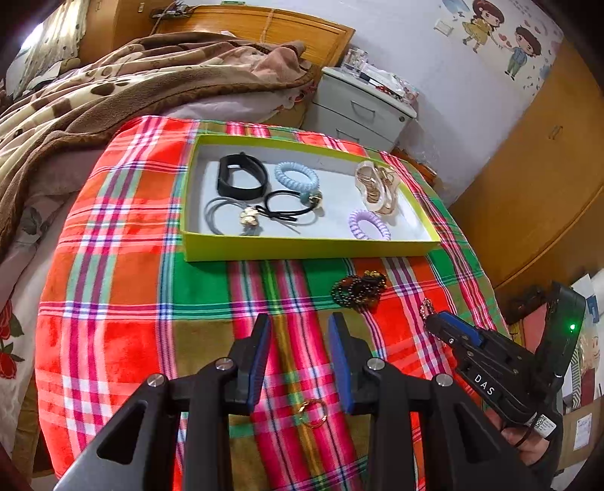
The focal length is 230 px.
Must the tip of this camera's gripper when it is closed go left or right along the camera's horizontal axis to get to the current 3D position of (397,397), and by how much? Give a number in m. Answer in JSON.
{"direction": "right", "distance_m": 0.032}

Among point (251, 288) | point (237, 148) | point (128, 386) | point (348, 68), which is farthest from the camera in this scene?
point (348, 68)

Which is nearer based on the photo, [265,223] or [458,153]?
[265,223]

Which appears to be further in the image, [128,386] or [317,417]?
[317,417]

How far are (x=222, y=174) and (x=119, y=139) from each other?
199mm

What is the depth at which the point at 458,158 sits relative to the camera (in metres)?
1.057

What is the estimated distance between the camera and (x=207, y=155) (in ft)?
0.770

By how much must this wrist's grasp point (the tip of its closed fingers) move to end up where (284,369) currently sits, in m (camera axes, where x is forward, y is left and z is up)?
(0.017, 0.009, -0.041)

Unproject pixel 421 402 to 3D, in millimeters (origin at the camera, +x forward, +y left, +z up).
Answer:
(62, -43, -50)

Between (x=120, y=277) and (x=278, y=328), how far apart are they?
0.421 feet

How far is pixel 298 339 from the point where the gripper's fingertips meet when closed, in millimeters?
41

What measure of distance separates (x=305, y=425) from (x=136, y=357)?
12.1cm

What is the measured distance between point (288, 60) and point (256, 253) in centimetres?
85.5

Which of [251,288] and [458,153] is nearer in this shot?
[251,288]

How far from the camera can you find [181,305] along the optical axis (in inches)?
5.76

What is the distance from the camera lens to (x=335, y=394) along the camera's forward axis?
14.7cm

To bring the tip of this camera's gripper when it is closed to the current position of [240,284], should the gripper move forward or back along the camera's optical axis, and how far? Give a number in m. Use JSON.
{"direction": "forward", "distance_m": 0.042}

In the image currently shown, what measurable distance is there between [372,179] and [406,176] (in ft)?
0.557

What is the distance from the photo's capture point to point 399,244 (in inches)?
8.67

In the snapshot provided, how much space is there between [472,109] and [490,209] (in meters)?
0.590

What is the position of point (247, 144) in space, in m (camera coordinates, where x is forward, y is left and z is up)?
(0.244, 0.060, 0.136)

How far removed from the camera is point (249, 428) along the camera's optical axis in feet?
0.383

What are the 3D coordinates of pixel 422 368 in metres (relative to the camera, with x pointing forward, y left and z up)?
(0.180, -0.117, -0.103)

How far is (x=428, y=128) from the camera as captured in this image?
1022 mm

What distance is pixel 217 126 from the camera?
0.288 meters

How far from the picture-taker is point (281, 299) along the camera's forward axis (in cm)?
17.8

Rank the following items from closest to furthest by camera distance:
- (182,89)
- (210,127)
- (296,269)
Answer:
(296,269)
(210,127)
(182,89)
